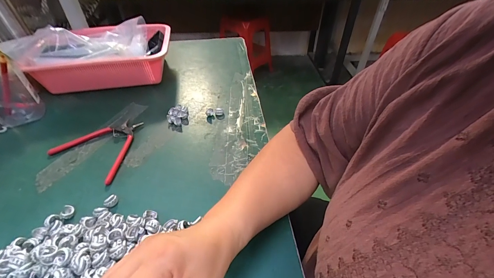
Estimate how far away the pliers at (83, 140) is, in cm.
42.0
